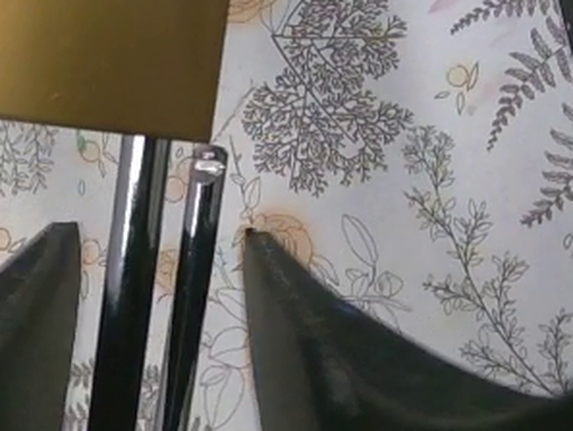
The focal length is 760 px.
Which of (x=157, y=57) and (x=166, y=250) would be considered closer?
(x=157, y=57)

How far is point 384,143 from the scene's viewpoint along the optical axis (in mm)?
281

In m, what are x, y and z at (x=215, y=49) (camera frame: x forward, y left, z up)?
(0.092, 0.009, 0.020)

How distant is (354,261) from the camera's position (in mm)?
285

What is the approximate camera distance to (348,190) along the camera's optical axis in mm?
283

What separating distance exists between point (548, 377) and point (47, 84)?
24.2cm

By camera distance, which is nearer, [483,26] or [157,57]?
[157,57]

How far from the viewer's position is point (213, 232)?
5.21 inches

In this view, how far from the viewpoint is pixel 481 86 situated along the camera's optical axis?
277 mm

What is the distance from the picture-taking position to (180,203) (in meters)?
0.288

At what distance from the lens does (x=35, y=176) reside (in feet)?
0.956

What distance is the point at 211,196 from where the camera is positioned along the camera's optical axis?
5.24 inches

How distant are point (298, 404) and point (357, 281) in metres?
0.210

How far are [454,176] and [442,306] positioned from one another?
0.046 metres

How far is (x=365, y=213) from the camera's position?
0.928 feet

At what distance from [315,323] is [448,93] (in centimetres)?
19.7

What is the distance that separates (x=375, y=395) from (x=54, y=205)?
0.790 feet

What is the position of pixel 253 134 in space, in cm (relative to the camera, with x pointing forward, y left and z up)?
(28.4, 1.3, 3.0)

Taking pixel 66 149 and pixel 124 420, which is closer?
pixel 124 420

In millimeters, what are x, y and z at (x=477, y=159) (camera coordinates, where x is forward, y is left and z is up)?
(279, -66, 20)
